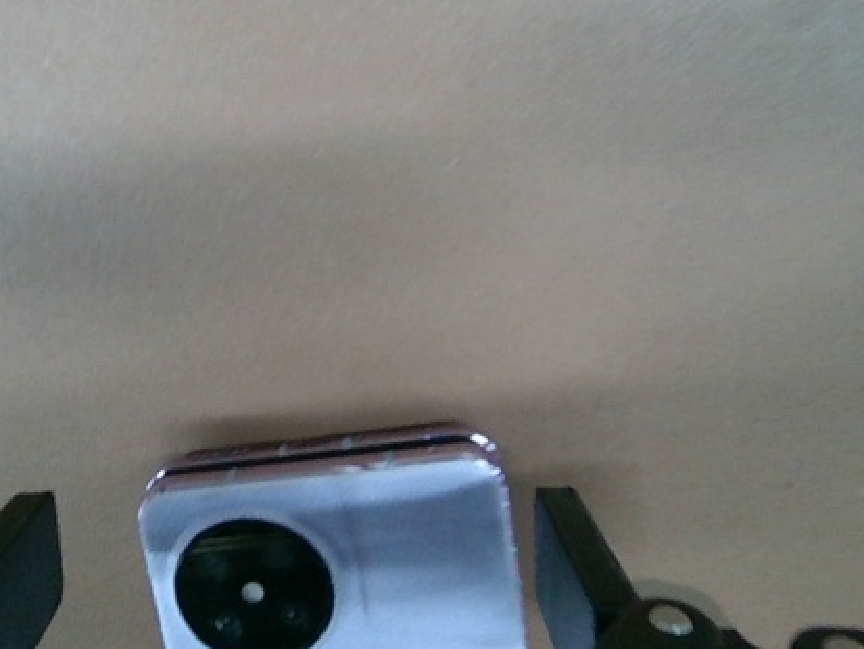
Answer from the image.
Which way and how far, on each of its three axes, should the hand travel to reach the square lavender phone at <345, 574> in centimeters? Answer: 1.0cm right; 0.8cm down; 1.2cm back
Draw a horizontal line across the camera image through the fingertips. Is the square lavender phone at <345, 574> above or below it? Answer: below
